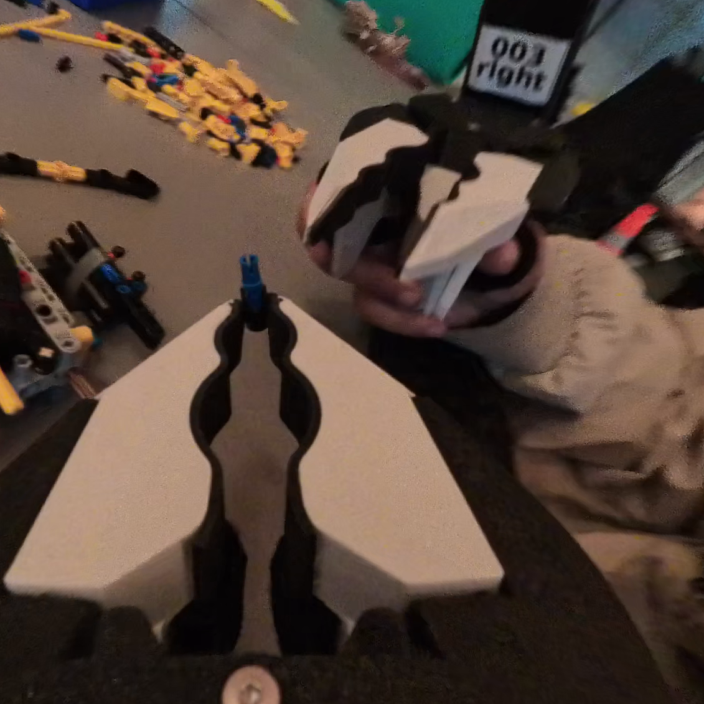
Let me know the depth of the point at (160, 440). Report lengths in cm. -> 8.1 centimetres
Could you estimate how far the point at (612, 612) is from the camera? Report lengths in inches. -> 2.7 inches
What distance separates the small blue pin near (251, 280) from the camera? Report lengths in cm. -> 13.4 centimetres
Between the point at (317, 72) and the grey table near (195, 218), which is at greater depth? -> the point at (317, 72)
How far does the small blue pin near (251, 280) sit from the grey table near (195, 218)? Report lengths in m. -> 0.197 metres
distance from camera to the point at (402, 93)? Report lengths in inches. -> 40.9 inches
